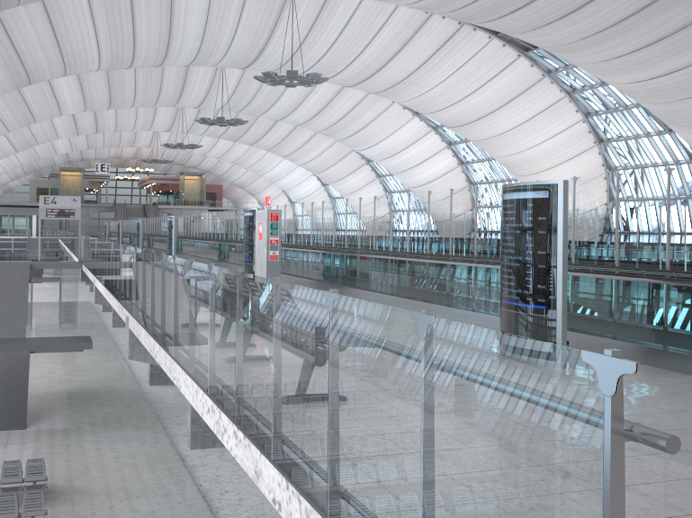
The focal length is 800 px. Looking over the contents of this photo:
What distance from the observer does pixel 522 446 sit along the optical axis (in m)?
2.22

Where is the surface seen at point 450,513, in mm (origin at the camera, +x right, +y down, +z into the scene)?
(336, 821, 2618)

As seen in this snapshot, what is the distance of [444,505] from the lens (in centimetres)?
265

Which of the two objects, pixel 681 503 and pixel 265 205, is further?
pixel 265 205

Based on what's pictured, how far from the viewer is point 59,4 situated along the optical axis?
130 ft

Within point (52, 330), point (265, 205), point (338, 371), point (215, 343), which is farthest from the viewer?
point (52, 330)

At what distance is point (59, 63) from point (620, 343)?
42127 mm

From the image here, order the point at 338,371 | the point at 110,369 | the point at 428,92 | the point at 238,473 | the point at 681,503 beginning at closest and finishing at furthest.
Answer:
the point at 338,371
the point at 681,503
the point at 238,473
the point at 110,369
the point at 428,92

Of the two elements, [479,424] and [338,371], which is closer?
[479,424]

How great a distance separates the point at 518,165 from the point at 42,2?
33465mm

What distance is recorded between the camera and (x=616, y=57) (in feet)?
123

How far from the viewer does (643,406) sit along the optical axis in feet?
20.8

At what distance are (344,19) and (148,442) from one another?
96.6 feet

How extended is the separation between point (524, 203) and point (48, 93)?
188 feet

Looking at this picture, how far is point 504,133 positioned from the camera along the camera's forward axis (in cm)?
5453

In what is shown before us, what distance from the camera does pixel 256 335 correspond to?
5.01 metres

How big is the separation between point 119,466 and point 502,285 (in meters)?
15.6

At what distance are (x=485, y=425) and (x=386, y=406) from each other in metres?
0.74

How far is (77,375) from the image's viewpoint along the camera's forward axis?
34122mm

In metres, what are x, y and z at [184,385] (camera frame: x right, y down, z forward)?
(-1.54, 1.20, 7.64)

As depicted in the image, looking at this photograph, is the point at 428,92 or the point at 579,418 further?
the point at 428,92

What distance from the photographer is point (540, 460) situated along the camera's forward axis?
2.15 m

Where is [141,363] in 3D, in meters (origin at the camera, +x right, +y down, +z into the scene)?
(-9.71, 4.97, 37.93)
